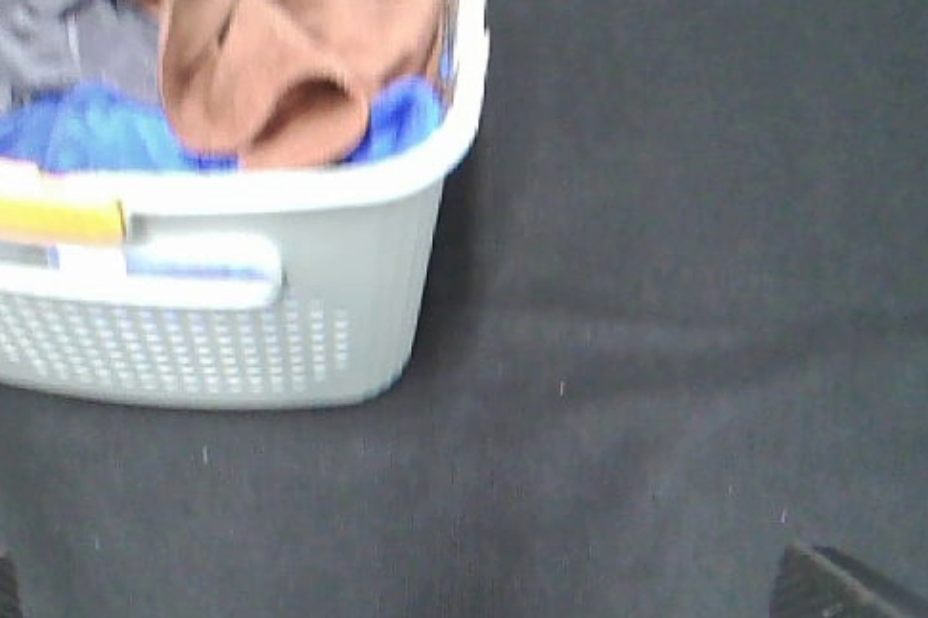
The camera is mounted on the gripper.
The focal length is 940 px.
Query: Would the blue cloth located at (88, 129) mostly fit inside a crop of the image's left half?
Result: yes
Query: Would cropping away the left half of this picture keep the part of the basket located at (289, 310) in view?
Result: no
